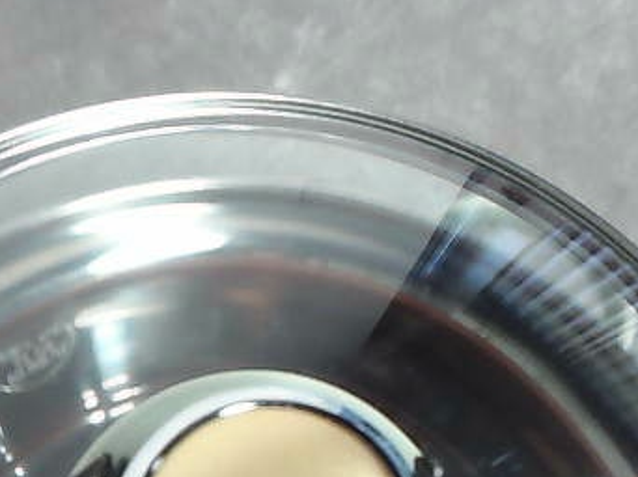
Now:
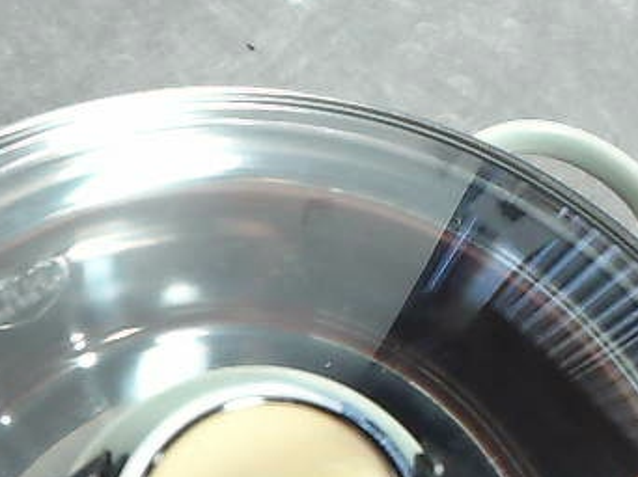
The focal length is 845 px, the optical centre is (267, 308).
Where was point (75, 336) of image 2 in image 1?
[86, 394]
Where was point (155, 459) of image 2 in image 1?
moved
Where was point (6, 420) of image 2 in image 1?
[20, 471]
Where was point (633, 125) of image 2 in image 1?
[597, 196]
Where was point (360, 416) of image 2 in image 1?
moved
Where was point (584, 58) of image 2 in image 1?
[550, 135]
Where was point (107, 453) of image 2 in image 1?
on the gripper
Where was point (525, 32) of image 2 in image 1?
[494, 112]
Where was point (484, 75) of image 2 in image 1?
hidden
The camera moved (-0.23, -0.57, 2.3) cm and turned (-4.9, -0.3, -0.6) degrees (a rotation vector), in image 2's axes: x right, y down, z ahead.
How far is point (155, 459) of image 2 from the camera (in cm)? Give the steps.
Same point in image 1: it moved, so can't triangulate
Depth by eye: about 12.5 cm
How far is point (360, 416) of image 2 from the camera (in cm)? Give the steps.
Same point in image 1: it moved, so can't triangulate
Depth by eye: about 13.0 cm
